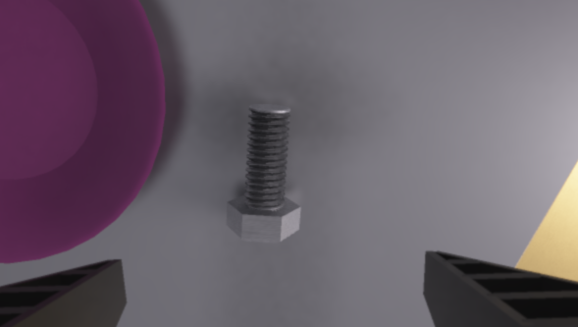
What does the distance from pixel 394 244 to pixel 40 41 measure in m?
0.201

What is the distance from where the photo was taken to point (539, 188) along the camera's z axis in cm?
24.4

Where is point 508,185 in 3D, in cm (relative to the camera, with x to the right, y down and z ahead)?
(11.6, 1.1, 24.4)

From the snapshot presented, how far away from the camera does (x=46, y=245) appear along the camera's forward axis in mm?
230

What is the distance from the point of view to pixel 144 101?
0.708 ft

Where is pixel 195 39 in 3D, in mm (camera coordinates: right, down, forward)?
(-44, -59, 226)

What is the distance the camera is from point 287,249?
0.253 metres

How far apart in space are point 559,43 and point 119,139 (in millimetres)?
218

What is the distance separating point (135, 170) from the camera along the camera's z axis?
221 mm

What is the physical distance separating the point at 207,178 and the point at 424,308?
14.1 cm

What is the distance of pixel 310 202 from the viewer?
247 millimetres

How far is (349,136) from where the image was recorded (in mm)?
238

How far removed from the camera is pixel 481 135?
0.778 ft

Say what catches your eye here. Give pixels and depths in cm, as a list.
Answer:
- bolt [265, 181]: 21.8 cm
- plate [17, 93]: 22.9 cm
